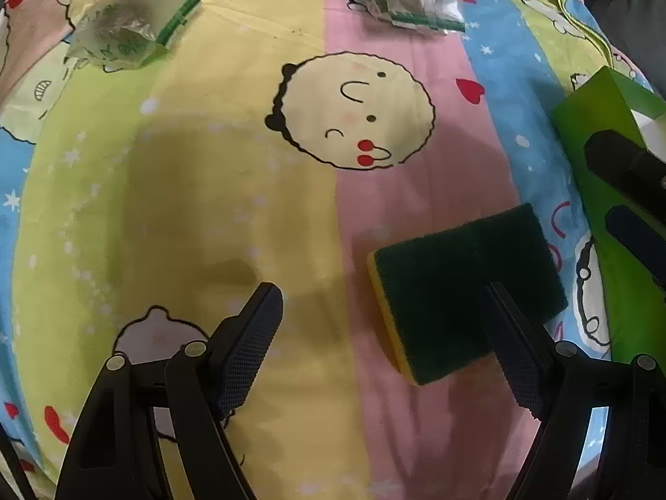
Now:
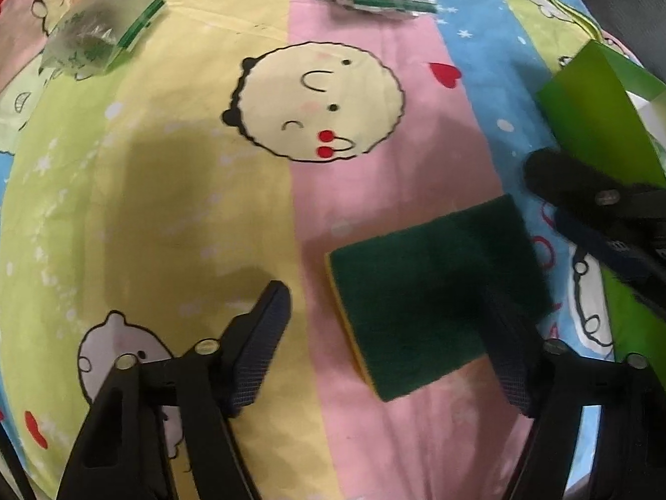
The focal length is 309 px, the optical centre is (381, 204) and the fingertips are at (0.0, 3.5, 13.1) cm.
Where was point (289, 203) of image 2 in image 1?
[333, 207]
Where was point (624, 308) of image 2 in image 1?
[621, 310]
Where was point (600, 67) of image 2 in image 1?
[611, 92]
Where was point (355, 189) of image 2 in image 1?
[393, 196]
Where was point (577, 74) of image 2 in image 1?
[588, 95]
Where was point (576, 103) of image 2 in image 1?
[586, 121]
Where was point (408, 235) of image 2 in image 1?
[441, 238]
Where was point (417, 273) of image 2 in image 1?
[449, 272]
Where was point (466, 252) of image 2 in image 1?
[491, 255]
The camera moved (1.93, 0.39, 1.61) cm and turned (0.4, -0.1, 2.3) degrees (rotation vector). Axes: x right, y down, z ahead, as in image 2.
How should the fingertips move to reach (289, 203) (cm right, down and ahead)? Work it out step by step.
Same point in image 1: (333, 207)
Lens distortion: small
Corrected for the turn = (333, 207) rotated by (-0.4, 0.1, -2.3) degrees = (334, 211)
Disparity in x = 334 - 289 = 45 px
Pixels from centre = 334 - 381 = -47 px
Depth = (focal length * move right - pixels from centre * move ahead) / disparity = (309 * 1.93 - (-47) * 1.61) / 45 = (596.37 - (-75.67)) / 45 = 672.04 / 45 = 14.9 cm
Right of the camera ~ -4.6 cm
Down from the camera ~ -0.1 cm
From the fingertips = (right, down, depth) - fingertips = (-4.6, -0.1, 14.9) - (0.0, 3.5, 13.1) = (-4.6, -3.6, 1.8) cm
Between the fingers? no
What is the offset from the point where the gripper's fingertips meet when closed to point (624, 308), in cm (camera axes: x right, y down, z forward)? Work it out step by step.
Same point in image 1: (621, 310)
Lens distortion: too large to triangulate
Depth ~ 15.5 cm
Right of the camera ~ 16.8 cm
Down from the camera ~ 7.2 cm
From the fingertips = (right, down, depth) - fingertips = (16.8, 7.2, 15.5) - (0.0, 3.5, 13.1) = (16.8, 3.7, 2.4) cm
Between the fingers? no
